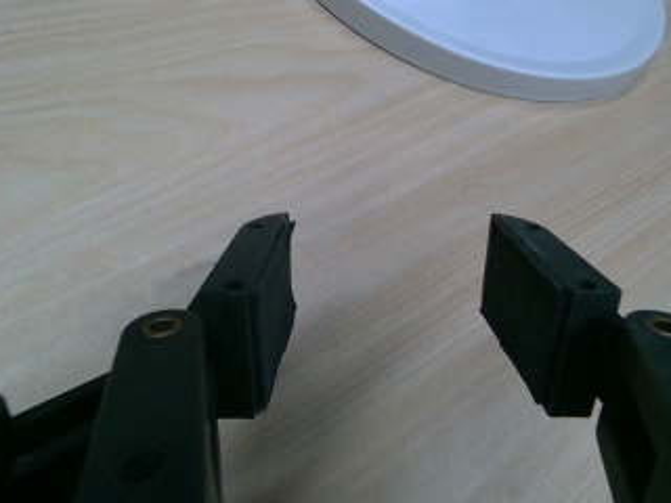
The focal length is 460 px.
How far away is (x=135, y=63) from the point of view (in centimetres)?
15.5

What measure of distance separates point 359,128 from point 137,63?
0.253 ft

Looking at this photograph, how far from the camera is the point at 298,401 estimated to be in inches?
4.44

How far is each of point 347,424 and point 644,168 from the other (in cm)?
16.4

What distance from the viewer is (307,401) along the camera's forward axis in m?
0.113

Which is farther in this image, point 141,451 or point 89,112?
point 89,112

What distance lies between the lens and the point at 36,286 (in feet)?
0.376

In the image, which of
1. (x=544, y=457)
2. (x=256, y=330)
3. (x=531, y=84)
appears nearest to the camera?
(x=256, y=330)

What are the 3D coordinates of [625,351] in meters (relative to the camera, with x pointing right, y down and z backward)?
(0.044, 0.015, -0.066)

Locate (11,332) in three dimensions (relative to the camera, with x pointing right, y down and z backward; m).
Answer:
(-0.075, 0.019, -0.109)

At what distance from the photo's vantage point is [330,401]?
0.114 m

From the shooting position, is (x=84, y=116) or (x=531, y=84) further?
(x=531, y=84)

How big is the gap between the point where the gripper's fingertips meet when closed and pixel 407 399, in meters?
0.037

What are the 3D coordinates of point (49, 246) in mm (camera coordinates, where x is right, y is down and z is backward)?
(-73, -1, -120)

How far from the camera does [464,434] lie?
116 millimetres

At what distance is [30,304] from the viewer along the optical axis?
11.2 cm

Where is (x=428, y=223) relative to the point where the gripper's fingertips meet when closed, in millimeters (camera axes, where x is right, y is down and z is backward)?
(14, -11, -35)

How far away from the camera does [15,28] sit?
0.152 metres

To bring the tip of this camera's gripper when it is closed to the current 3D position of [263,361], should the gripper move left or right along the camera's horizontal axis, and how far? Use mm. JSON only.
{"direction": "left", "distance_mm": 28}

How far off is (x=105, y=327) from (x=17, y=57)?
9.6 centimetres

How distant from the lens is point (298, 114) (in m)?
0.158

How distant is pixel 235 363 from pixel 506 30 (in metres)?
0.185

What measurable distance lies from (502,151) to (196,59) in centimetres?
11.6

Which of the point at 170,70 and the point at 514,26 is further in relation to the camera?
the point at 514,26

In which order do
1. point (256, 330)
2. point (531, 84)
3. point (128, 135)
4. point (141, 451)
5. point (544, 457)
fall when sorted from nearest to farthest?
point (141, 451)
point (256, 330)
point (544, 457)
point (128, 135)
point (531, 84)

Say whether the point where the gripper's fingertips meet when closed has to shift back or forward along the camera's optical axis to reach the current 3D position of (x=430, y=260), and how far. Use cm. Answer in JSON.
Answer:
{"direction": "forward", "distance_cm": 2.9}

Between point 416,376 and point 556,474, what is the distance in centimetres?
4.4
